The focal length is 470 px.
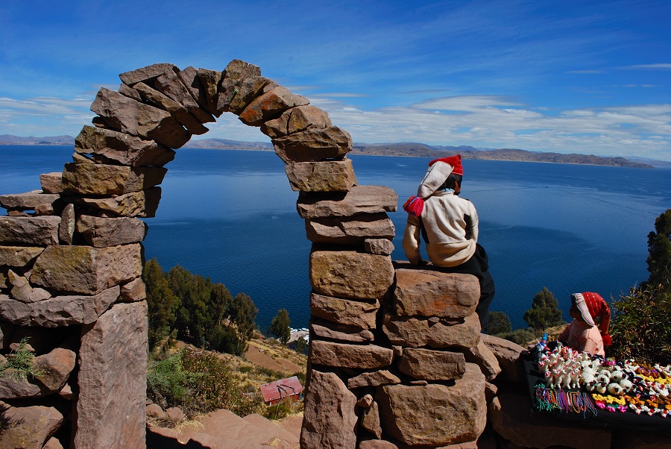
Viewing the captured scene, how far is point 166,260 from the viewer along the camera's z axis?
42531mm

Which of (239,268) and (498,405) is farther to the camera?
(239,268)

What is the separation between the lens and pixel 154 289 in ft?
69.4

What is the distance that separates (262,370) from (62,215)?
1901 cm

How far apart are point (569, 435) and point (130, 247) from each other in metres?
4.99

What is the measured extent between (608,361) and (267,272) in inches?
1549

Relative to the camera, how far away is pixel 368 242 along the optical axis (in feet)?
14.4

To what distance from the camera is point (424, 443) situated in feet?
14.1

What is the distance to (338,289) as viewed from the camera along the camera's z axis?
443 cm

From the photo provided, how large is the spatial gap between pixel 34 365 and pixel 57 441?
102cm

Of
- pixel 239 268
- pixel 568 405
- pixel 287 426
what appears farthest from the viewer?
pixel 239 268

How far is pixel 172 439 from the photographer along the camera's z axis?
24.3ft

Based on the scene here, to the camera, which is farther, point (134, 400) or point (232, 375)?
point (232, 375)

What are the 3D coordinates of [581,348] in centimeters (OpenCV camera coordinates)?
(240, 121, 457)

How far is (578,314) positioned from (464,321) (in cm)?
119

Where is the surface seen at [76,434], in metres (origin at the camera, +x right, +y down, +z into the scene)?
(-2.88, 2.33, 5.22)

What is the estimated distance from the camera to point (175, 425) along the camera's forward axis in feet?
26.9

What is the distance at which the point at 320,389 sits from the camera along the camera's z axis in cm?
441

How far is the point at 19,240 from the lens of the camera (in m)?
5.12

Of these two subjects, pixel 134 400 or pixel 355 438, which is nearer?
pixel 355 438

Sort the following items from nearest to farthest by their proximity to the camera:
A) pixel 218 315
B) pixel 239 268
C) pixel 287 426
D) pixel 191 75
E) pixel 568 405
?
1. pixel 568 405
2. pixel 191 75
3. pixel 287 426
4. pixel 218 315
5. pixel 239 268

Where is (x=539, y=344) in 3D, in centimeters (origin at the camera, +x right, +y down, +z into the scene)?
(205, 121, 471)

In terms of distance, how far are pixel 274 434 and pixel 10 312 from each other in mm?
4311
